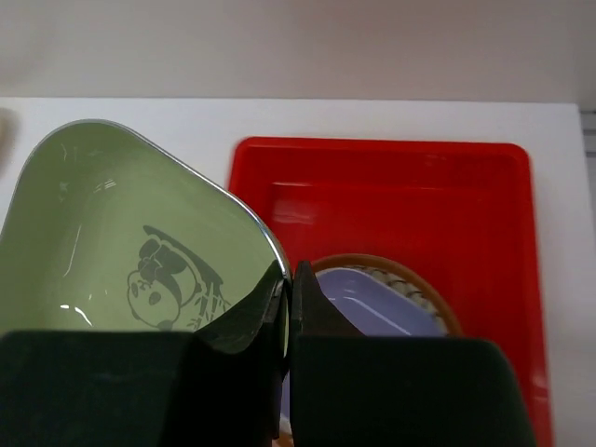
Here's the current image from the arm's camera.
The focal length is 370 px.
(1) I want to know how far the lavender plate at <372, 298> is from the camera.
Solution: about 33.8 centimetres
(2) Depth order question: does the round brown-rimmed plate at <429, 292> come after pixel <19, 32> going away from the camera? (Y/N)
Solution: N
(3) How far is the red plastic bin at <392, 196> from where the picture was taken?
Solution: about 42.1 centimetres
(4) Please report the distance between the lens and the green plate at <121, 232>.
Solution: about 18.8 centimetres
(5) Report the depth value at pixel <440, 291>.
Solution: about 38.3 centimetres
(6) Find how much deeper pixel <444, 88> is than pixel <127, 243> in this image.
Solution: about 24.9 centimetres
(7) Kindly provide the distance between the green plate at <121, 232> and the lavender plate at <372, 298>.
Solution: about 22.7 centimetres
(8) How far is pixel <445, 277> from where the picture was taken?
Solution: about 38.6 centimetres
